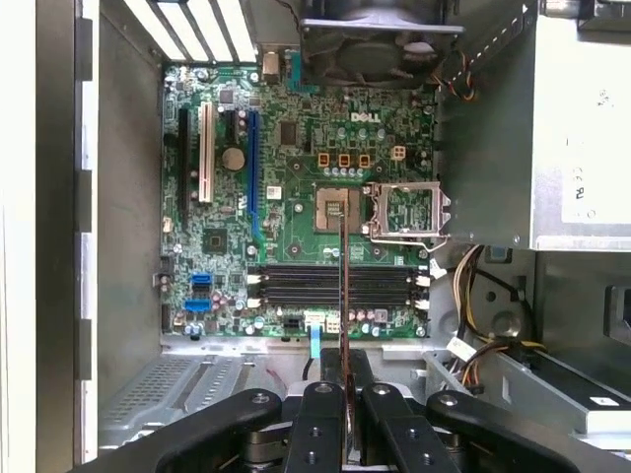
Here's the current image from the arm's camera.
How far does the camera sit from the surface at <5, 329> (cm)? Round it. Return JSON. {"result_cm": 36}
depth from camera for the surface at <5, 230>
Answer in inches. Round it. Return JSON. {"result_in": 14}
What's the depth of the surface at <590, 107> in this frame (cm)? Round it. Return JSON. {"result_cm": 22}
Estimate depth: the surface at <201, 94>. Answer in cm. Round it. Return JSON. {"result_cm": 35}
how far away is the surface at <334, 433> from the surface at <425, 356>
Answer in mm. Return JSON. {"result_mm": 288}
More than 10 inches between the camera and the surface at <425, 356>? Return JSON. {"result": true}
